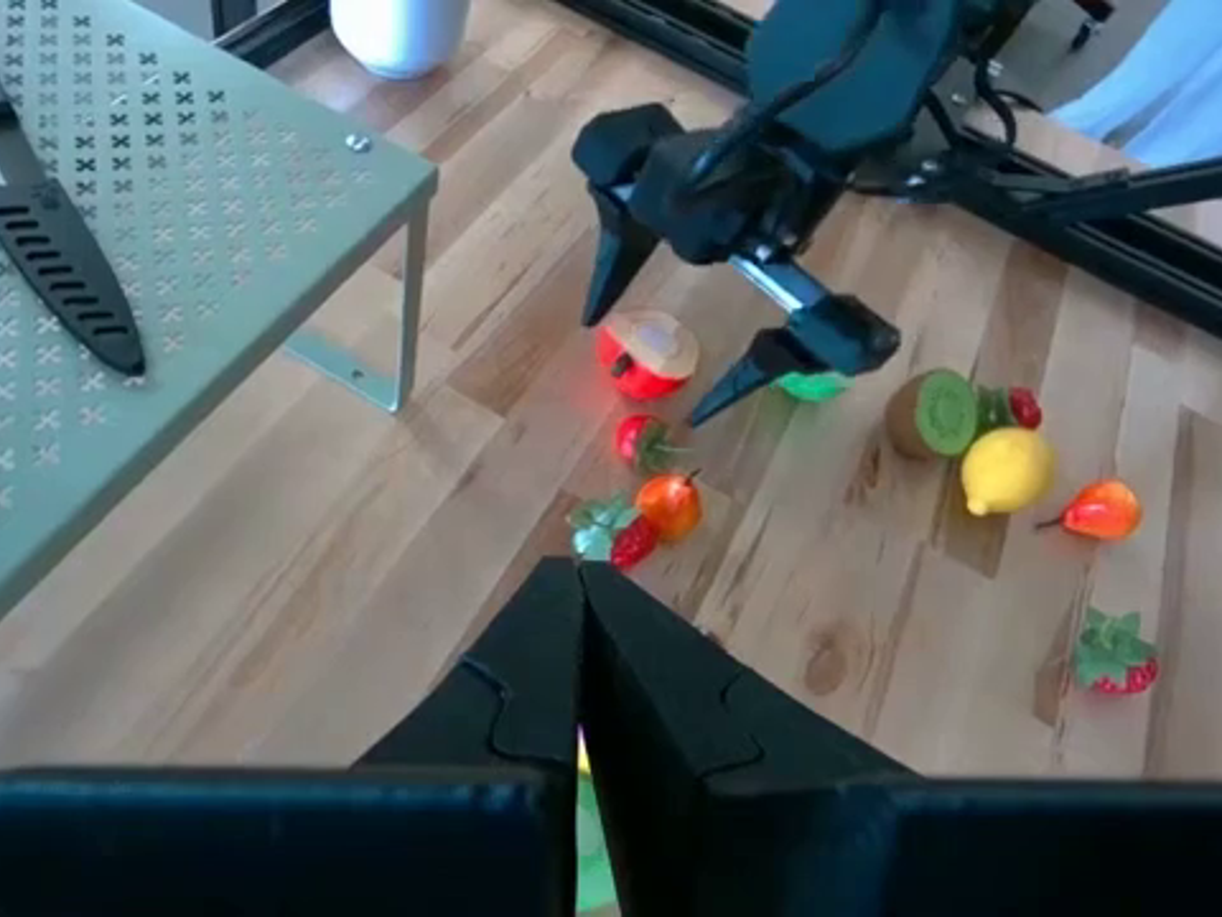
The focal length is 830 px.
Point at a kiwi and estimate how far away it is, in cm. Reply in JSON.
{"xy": [933, 411], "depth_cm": 44.5}
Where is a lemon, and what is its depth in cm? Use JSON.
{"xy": [1006, 472], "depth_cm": 42.9}
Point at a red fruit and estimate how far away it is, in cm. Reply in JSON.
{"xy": [637, 538], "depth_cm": 38.3}
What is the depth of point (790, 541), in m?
0.424
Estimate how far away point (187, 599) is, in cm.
35.3
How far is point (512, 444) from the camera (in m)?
0.426
